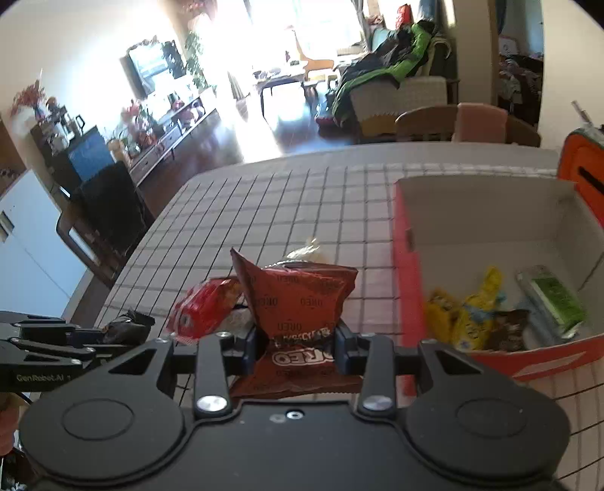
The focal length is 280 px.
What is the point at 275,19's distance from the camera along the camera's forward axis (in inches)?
125.87

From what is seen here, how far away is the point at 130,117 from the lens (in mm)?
2445

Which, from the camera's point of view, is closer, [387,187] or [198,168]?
[387,187]

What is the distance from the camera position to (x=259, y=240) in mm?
438

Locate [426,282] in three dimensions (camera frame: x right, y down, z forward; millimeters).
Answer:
(155, 30, 311)

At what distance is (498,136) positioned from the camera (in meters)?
0.569

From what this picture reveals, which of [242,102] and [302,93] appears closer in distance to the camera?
[302,93]

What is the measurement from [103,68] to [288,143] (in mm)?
2253

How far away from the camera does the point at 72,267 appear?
1557 millimetres

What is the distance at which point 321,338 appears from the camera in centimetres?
12.0

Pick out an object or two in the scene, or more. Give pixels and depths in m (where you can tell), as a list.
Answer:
- brown Oreo packet [298,298]: 0.123 m
- red box [410,287]

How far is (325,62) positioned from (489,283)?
4.377 meters

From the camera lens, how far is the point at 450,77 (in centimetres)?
145.2

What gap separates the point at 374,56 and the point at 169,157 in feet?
8.168

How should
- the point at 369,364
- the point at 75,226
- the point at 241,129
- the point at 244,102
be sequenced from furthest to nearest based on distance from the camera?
the point at 244,102 > the point at 241,129 > the point at 75,226 > the point at 369,364

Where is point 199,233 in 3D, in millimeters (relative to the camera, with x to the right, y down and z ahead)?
(-178, -45, 491)

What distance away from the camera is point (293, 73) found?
286.9cm

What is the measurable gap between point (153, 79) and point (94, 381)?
12.826 feet
